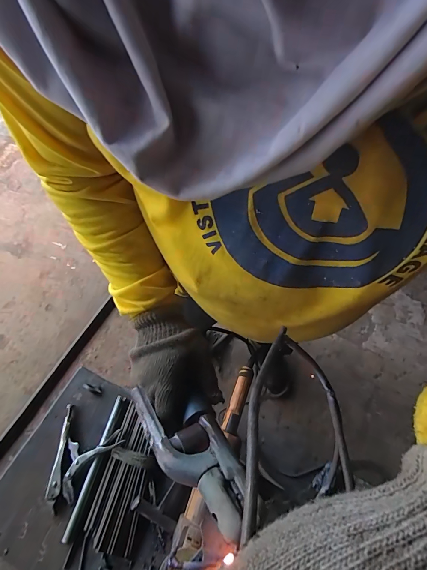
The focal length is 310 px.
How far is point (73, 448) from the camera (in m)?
0.567
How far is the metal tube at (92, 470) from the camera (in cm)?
57.8
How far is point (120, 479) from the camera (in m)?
0.562
